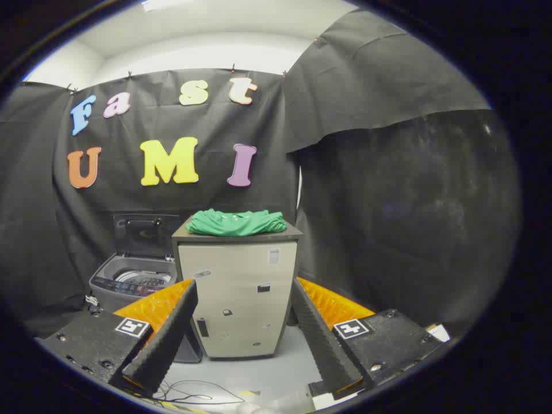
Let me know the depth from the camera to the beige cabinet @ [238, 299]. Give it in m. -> Around 0.52 m
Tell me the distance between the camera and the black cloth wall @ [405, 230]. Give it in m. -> Around 0.51 m
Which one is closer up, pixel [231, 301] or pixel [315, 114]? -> Pixel [231, 301]
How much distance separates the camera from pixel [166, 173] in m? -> Around 0.93 m
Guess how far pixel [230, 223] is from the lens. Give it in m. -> Around 0.53 m
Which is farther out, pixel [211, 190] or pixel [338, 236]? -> Pixel [211, 190]
